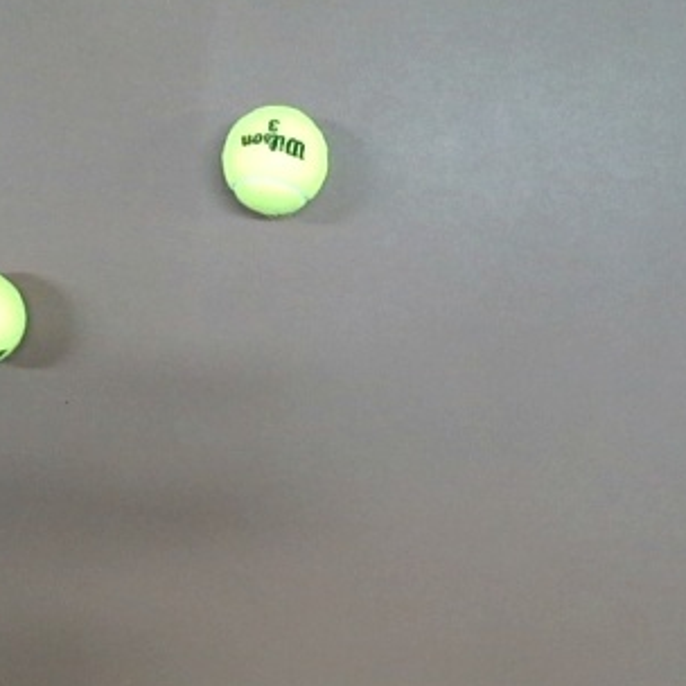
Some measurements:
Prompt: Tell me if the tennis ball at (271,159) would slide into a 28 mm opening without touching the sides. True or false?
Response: false

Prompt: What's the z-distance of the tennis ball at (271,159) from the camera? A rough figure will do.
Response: 54 cm

